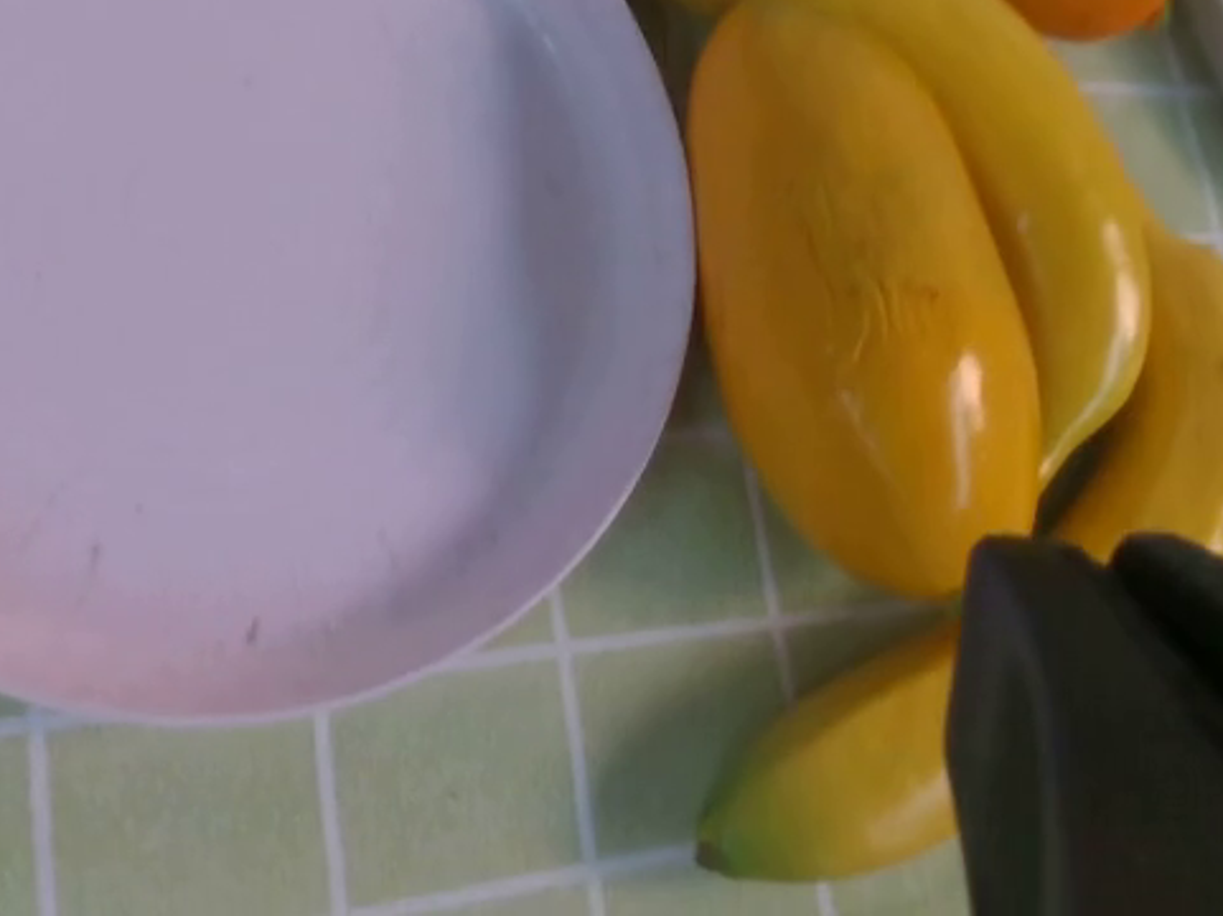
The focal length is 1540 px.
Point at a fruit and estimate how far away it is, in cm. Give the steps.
Pixel: (873, 362)
Opposite edges: (711, 343), (993, 249)
Apparent size = √((993 − 711)² + (343 − 249)²) = 297 px
True size ≈ 5.4 cm
Distance = focal length × true size ÷ apparent size = 1540 × 5.4 ÷ 297 = 28.0 cm
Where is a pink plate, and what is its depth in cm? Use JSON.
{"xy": [199, 253], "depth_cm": 28.7}
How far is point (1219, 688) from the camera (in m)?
0.09
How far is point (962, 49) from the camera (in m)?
0.32
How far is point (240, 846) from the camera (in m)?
0.26
